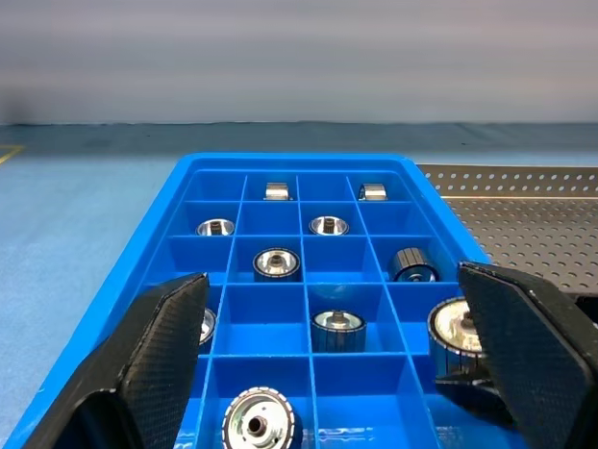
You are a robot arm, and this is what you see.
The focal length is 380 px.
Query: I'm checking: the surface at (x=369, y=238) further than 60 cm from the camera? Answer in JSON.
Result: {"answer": false}
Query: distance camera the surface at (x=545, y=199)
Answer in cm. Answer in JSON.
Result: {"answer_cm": 45.1}
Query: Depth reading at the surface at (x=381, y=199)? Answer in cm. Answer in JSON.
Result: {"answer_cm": 36.1}
